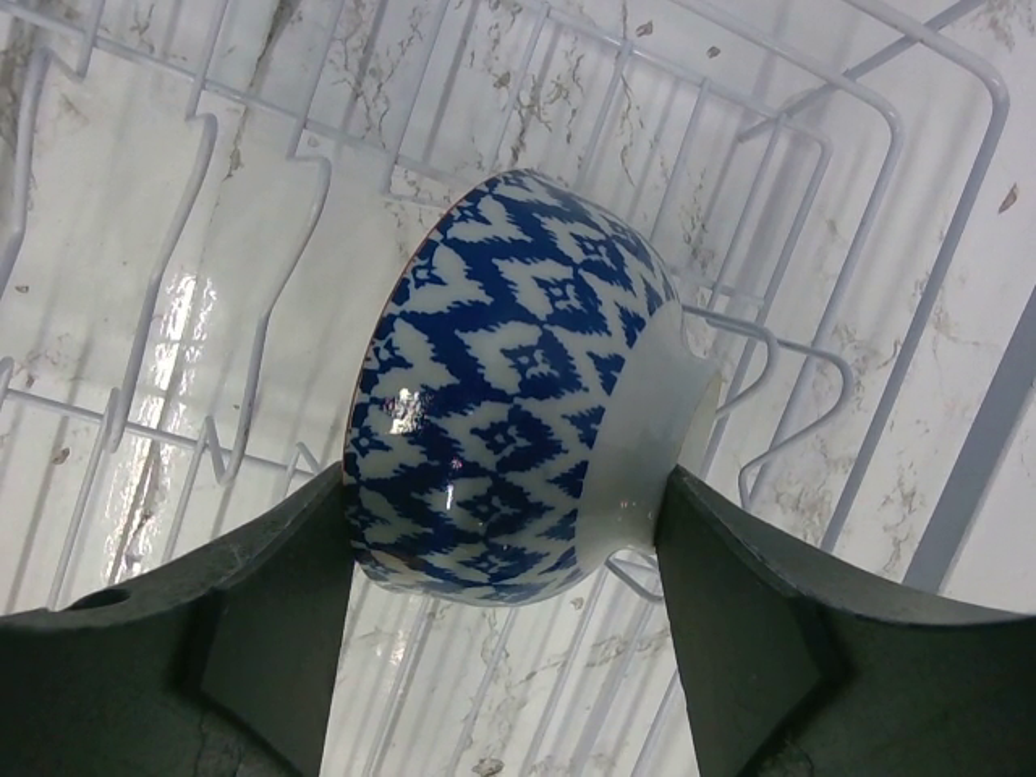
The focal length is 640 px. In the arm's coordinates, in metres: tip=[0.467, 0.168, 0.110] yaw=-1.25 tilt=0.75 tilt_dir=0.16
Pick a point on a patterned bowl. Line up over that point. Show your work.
Patterned bowl: pixel (534, 389)
Where the gripper would land: (507, 478)
Offset right in the picture ≈ 0.001 m
Offset up in the picture ≈ 0.025 m
Picture right, in the arm's axes = (cos(yaw), sin(yaw)) = (cos(-1.25), sin(-1.25)) = (0.315, -0.949)
Picture up, in the arm's axes = (-sin(yaw), cos(yaw)) = (0.949, 0.315)
Move = offset right × picture right + offset up × picture up = 0.001 × (0.315, -0.949) + 0.025 × (0.949, 0.315) = (0.024, 0.007) m
Goal = tip + move = (0.467, 0.168) + (0.024, 0.007) = (0.491, 0.175) m
Distance to move = √(0.024² + 0.007²) = 0.025 m
Lined up already (within 0.02 m)? 0.025 ≥ 0.02, so no
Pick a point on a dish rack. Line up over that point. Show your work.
Dish rack: pixel (397, 101)
Where the gripper would land: (507, 478)
Offset right in the picture ≈ -0.025 m
Offset up in the picture ≈ 0.112 m
Picture right, in the arm's axes = (cos(yaw), sin(yaw)) = (cos(-1.25), sin(-1.25)) = (0.315, -0.949)
Picture up, in the arm's axes = (-sin(yaw), cos(yaw)) = (0.949, 0.315)
Move = offset right × picture right + offset up × picture up = -0.025 × (0.315, -0.949) + 0.112 × (0.949, 0.315) = (0.098, 0.059) m
Goal = tip + move = (0.467, 0.168) + (0.098, 0.059) = (0.565, 0.227) m
Distance to move = √(0.098² + 0.059²) = 0.114 m
Lined up already (within 0.02 m)? 0.114 ≥ 0.02, so no
